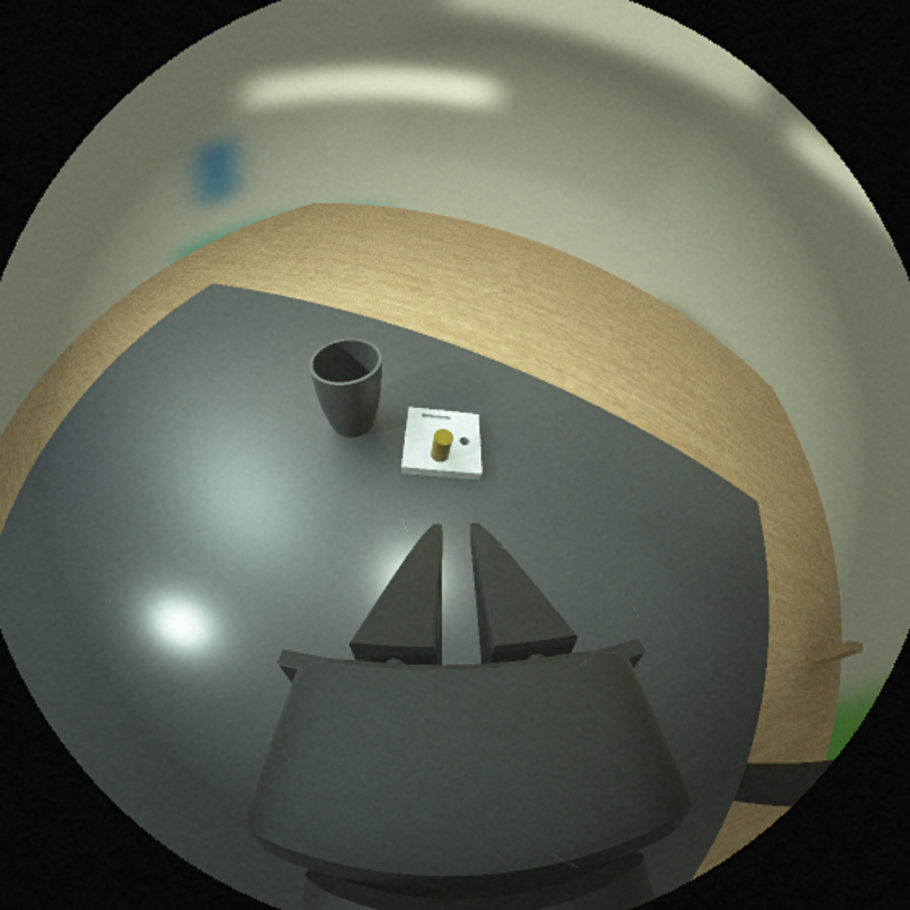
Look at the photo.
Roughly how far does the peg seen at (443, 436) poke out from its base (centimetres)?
About 3.3 cm.
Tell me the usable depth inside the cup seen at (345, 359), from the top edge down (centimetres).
About 8.8 cm.
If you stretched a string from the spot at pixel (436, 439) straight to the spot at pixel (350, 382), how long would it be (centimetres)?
About 10.2 cm.
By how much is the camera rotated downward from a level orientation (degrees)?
About 55°.
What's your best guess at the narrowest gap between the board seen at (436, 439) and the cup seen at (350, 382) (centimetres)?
About 3.7 cm.
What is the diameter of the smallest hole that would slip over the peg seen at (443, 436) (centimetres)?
About 2.0 cm.
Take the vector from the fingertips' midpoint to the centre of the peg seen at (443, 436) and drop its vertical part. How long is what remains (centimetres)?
About 13.5 cm.
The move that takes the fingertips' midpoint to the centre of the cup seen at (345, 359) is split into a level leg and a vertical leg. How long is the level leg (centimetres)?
About 21.0 cm.
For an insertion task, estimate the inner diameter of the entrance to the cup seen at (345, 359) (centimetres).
About 6.8 cm.
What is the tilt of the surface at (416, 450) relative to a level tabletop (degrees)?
About 0°.
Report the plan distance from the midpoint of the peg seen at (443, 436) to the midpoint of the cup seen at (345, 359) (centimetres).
About 11.8 cm.
